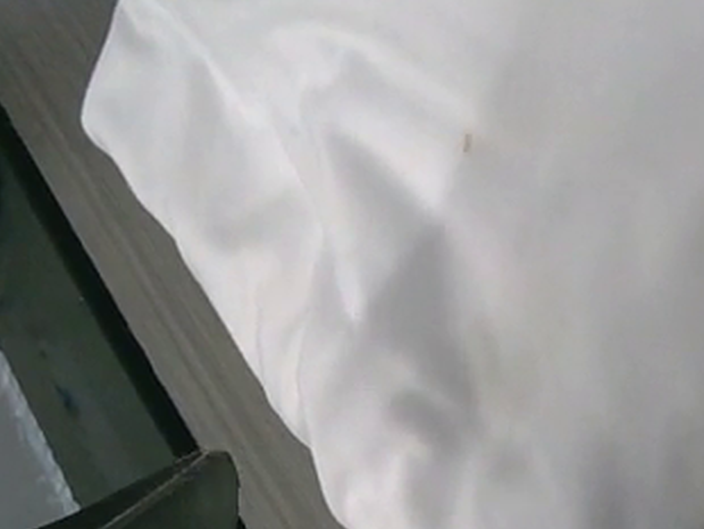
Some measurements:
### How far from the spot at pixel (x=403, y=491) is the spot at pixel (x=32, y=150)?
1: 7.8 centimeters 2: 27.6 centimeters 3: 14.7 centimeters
2

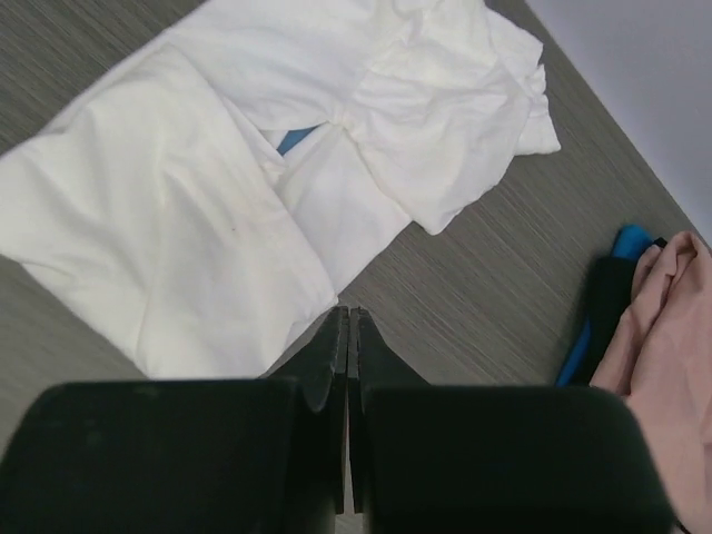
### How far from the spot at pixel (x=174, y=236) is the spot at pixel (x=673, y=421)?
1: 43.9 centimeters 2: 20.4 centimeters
1

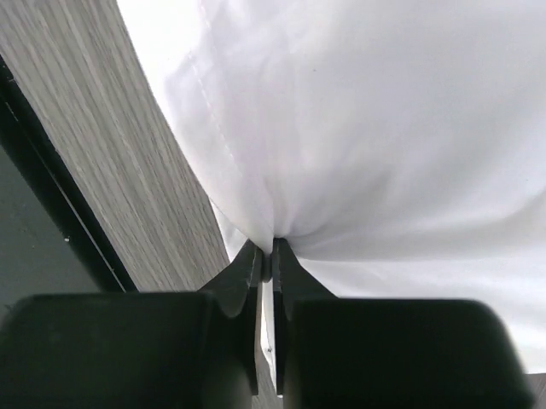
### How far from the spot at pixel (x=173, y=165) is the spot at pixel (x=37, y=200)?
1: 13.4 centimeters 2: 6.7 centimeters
2

